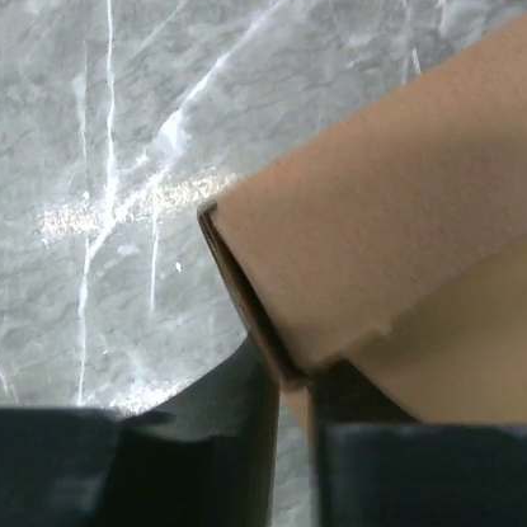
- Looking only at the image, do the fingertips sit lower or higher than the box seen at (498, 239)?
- lower
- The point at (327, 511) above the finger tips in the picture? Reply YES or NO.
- NO
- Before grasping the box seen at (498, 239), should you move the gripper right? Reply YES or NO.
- YES
